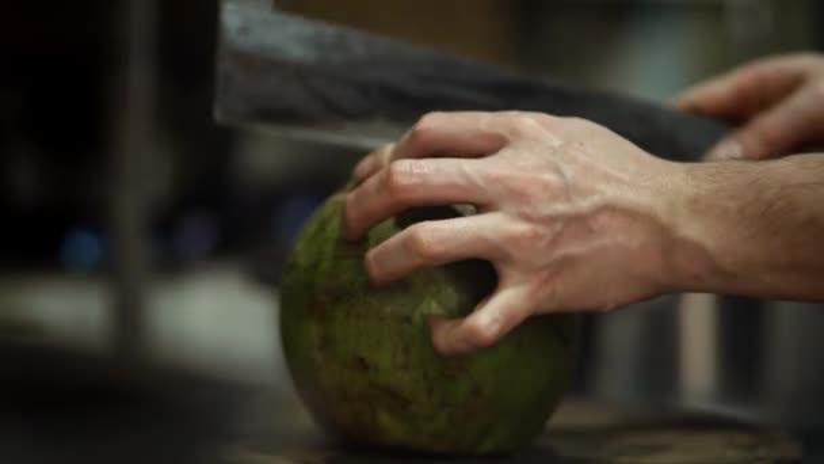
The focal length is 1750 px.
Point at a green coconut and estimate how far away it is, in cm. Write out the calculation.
Pixel: (397, 354)
Edges: (281, 284), (546, 417)
Apparent size = √((546 − 281)² + (417 − 284)²) = 297 px
Physical size ≈ 14.5 cm
Depth = focal length × physical size ÷ apparent size = 1750 × 14.5 ÷ 297 = 85.4 cm
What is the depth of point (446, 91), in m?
0.96
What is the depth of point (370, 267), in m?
0.84
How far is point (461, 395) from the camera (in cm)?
84.7
